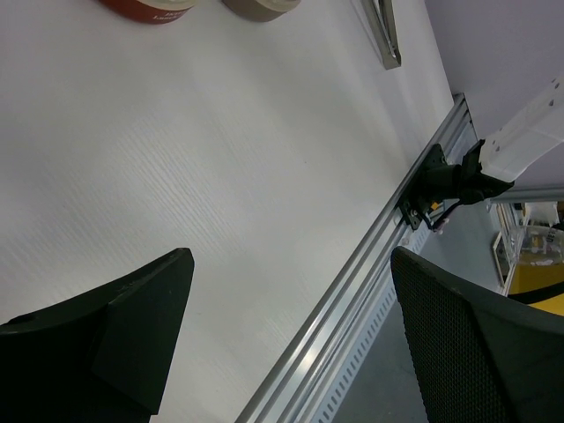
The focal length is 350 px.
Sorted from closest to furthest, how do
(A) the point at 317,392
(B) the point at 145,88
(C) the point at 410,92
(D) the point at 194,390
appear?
(B) the point at 145,88 < (D) the point at 194,390 < (A) the point at 317,392 < (C) the point at 410,92

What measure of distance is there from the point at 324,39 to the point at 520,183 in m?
0.687

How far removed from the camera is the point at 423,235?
25.59 inches

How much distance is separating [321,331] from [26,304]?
0.323 meters

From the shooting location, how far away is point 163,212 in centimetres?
30.8

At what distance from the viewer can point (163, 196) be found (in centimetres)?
30.9

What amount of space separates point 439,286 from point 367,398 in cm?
49.7

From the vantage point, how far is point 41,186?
24.7cm

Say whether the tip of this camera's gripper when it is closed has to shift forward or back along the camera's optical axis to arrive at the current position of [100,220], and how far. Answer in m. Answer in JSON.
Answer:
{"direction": "forward", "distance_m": 0.124}

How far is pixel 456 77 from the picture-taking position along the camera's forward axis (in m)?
0.792

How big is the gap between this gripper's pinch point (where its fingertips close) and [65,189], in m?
0.202

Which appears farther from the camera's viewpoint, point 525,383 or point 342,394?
point 342,394

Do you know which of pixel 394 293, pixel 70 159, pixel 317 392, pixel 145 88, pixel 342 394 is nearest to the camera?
pixel 70 159

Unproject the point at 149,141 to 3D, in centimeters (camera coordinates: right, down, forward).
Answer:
(-12.0, -6.2, 30.1)

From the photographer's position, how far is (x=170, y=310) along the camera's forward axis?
4.88 inches

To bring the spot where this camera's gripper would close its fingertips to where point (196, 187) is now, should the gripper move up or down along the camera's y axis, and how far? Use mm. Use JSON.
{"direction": "up", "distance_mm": 43}

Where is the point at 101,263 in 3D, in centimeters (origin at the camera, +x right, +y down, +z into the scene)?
(-14.8, 4.1, 27.3)

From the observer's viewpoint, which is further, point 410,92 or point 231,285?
point 410,92

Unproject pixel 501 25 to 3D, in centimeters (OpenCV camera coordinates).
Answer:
(43.2, -37.3, 68.2)

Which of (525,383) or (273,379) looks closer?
(525,383)

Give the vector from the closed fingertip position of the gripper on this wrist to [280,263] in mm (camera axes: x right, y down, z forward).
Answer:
(-8, 40, 255)

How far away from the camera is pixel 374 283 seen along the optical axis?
0.536 metres

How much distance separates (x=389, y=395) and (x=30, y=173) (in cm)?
57.4

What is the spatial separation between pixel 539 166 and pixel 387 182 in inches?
19.45

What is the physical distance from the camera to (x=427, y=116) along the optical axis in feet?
2.235

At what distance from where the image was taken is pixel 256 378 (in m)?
0.375

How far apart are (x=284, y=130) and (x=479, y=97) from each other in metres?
0.616
